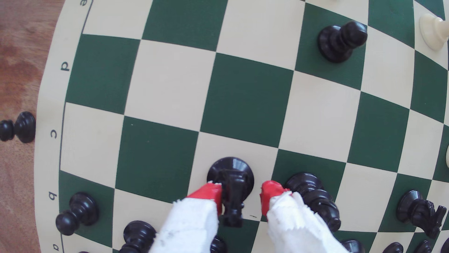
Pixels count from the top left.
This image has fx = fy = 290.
How wide is the dark green square seen at (247, 99) where the fingers would close on it? Tell me briefly.
Answer:
3.6 centimetres, roughly.
